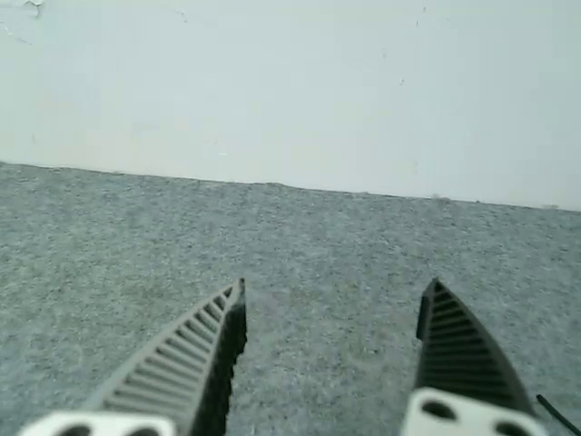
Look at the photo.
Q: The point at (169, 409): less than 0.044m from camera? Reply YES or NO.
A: NO
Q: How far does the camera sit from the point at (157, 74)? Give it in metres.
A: 0.363m
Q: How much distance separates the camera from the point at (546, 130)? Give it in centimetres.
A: 35.4cm
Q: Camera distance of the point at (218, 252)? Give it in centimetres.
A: 31.8cm
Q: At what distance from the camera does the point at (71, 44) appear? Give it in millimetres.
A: 356mm
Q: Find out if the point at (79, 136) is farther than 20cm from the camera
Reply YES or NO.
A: YES
